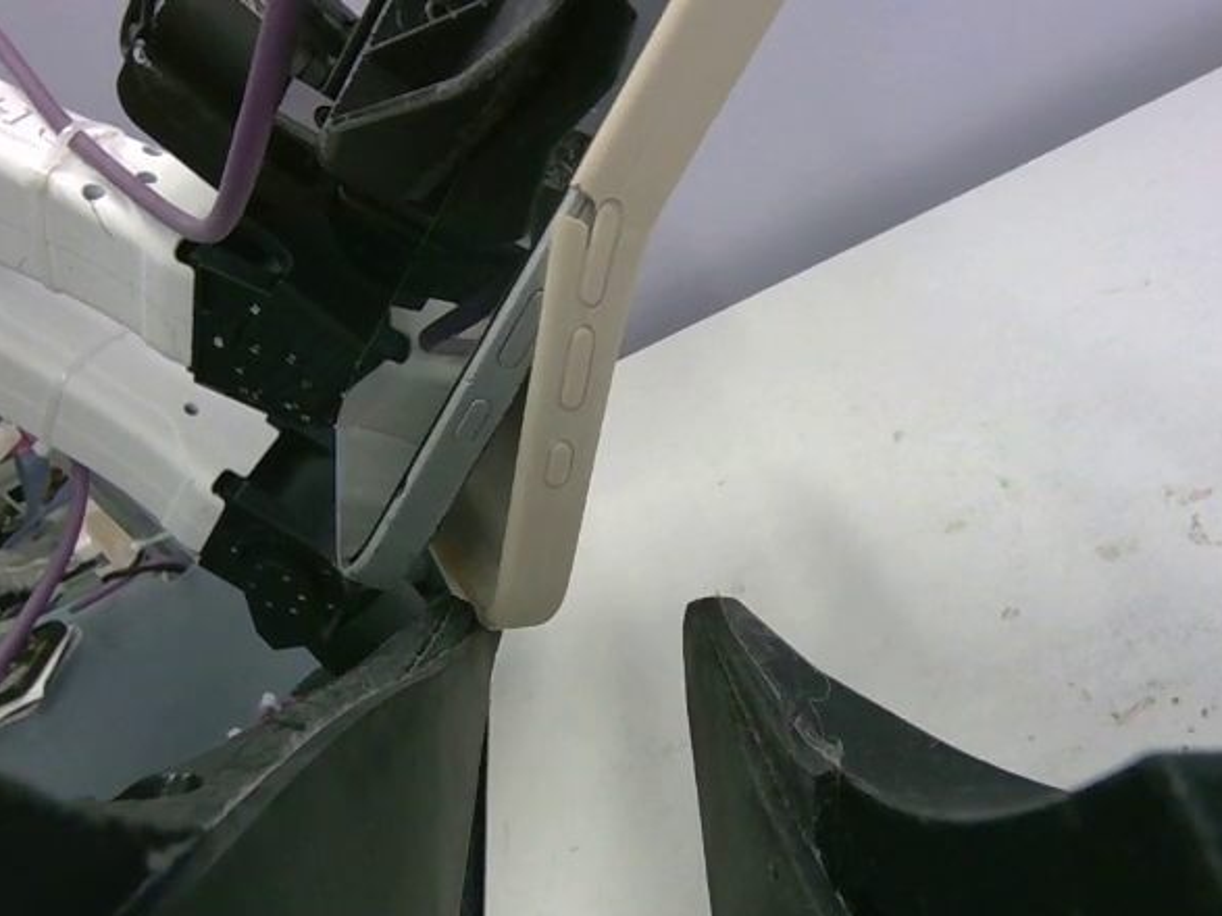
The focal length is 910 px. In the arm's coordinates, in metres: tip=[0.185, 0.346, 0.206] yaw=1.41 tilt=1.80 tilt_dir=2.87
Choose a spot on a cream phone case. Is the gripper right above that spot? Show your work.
Cream phone case: at (511, 529)
Going straight down, the gripper lands at: (587, 609)
Gap right in the picture ≈ 0.005 m, after correcting for the viewing angle (in raw pixels, the point is left of the landing spot)
Gap up in the picture ≈ -0.018 m, after correcting for the viewing angle (in raw pixels, the point is above the landing spot)
Picture right, in the arm's axes = (cos(yaw), sin(yaw)) = (cos(1.41), sin(1.41)) = (0.160, 0.987)
Picture up, in the arm's axes = (-sin(yaw), cos(yaw)) = (-0.987, 0.160)
Move = gap right × picture right + gap up × picture up = 0.005 × (0.160, 0.987) + (-0.018) × (-0.987, 0.160) = (0.019, 0.002) m
New position = tip + move = (0.185, 0.346) + (0.019, 0.002) = (0.204, 0.348) m
Length of the move = √(0.019² + 0.002²) = 0.019 m
Lined up (within 0.02 m)? 0.019 < 0.02, so yes
